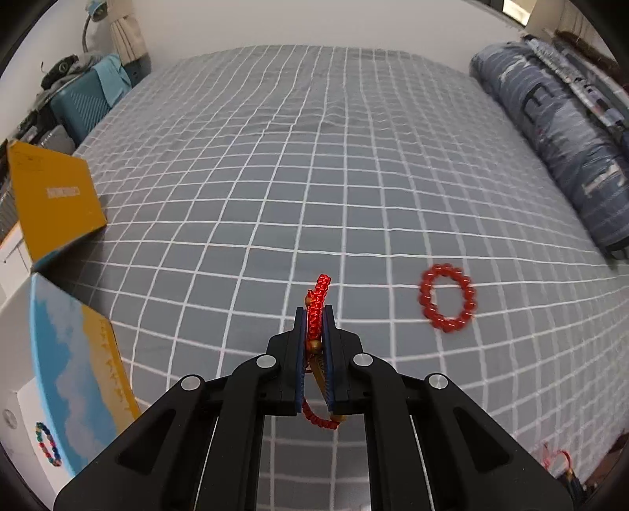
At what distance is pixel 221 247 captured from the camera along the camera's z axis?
25.1 cm

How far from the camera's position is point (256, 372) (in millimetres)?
68

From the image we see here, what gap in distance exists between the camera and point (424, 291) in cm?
22.3

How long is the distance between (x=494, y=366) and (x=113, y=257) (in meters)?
0.467

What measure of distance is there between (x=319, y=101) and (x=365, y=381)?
1.850 feet

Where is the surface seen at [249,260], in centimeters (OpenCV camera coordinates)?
(-6.4, 0.2, 24.3)

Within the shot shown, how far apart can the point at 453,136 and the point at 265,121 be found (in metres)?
0.410

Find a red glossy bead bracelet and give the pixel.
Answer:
[447, 298]

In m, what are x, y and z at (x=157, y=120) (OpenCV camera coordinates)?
(-0.403, -0.360, 0.458)

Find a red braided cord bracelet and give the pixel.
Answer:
(317, 311)

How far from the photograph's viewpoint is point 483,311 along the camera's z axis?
211mm

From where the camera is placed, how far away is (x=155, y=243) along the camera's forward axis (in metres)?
0.252

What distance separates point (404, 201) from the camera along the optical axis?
299 millimetres

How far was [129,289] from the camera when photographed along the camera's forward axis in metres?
0.216

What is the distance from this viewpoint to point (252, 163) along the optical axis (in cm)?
33.8

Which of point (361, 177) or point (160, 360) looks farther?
point (361, 177)

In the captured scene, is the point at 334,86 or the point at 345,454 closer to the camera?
the point at 345,454

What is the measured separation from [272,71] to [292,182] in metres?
0.534

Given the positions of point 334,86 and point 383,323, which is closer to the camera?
point 383,323

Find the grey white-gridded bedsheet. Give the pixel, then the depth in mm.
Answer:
(274, 177), 318 mm
